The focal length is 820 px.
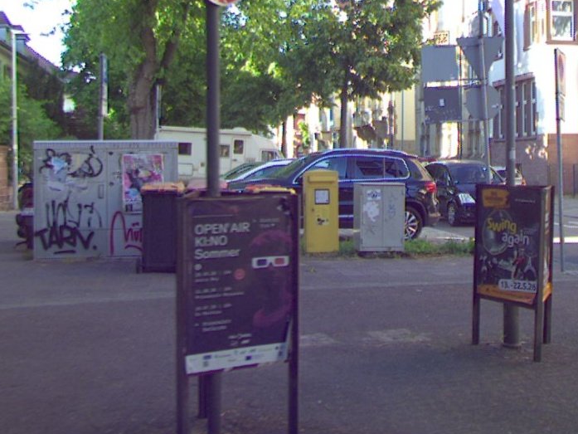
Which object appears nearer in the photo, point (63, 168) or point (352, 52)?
point (63, 168)

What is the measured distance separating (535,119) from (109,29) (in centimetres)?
1973

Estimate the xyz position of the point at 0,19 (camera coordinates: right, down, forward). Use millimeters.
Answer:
(-15678, -10412, 45111)

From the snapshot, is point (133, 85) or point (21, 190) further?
point (133, 85)

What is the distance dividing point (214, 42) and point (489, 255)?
3773cm

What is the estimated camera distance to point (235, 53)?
134 ft

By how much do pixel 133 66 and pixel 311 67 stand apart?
7.41 meters

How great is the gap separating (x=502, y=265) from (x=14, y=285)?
5436 mm

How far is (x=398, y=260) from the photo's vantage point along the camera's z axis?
11.8 metres

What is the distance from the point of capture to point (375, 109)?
64474mm

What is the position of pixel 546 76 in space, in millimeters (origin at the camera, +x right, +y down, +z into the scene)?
(11102, -5759, 34373)

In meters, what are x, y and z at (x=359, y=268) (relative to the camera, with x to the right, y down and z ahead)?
(0.95, 0.64, 10.95)

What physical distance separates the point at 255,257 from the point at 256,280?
0.90m

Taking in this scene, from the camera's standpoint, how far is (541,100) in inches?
1382

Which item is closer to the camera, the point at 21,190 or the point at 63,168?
the point at 63,168

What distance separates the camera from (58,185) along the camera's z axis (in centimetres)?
1182

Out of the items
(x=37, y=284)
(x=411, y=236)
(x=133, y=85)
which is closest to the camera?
(x=37, y=284)

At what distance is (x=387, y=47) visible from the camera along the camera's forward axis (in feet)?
77.2

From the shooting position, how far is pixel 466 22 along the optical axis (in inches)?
1713

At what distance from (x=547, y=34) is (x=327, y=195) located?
82.4 ft

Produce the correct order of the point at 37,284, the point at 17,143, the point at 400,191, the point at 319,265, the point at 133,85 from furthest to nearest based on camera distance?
the point at 133,85 > the point at 17,143 > the point at 400,191 > the point at 319,265 > the point at 37,284

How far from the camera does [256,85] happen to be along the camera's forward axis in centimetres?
3863

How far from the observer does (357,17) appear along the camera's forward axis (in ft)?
80.0
